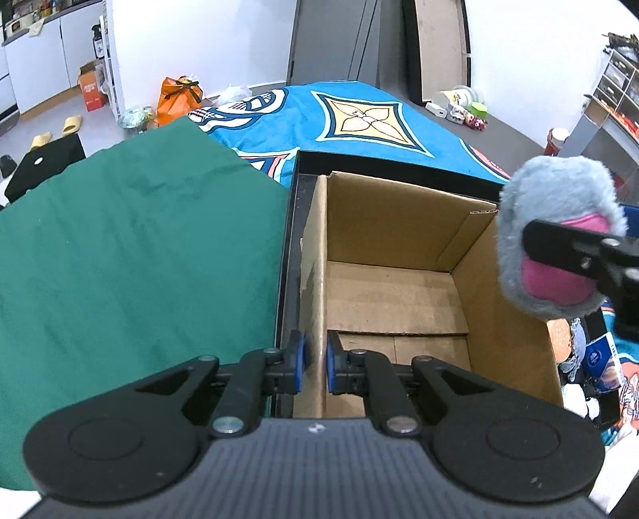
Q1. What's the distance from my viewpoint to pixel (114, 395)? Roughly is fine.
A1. 6 cm

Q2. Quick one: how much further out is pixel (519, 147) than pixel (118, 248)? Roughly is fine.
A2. 38 cm

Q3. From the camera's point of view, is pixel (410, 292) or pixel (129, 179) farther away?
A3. pixel (129, 179)

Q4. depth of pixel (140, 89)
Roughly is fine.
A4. 100 cm

